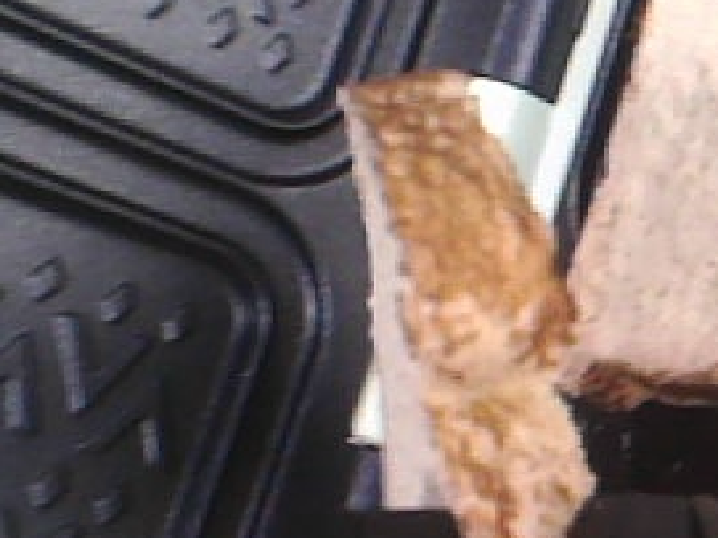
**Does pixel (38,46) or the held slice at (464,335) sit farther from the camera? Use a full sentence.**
Comparing how far pixel (38,46) and the held slice at (464,335) are from the camera, the farther is pixel (38,46).

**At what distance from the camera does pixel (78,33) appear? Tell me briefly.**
The picture puts pixel (78,33) at a depth of 24.0 cm.

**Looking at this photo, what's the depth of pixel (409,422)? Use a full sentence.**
Relative to the camera, pixel (409,422) sits at a depth of 13.1 cm.

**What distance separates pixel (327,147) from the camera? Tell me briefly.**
The distance from the camera to pixel (327,147) is 25.6 cm.

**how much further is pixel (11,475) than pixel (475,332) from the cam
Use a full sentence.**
The front-to-back separation from pixel (475,332) back to pixel (11,475) is 10.3 cm.

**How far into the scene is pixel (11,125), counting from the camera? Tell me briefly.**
The camera is separated from pixel (11,125) by 23.5 cm.

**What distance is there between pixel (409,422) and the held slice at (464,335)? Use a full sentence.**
The straight-line distance between pixel (409,422) and the held slice at (464,335) is 1.0 cm.

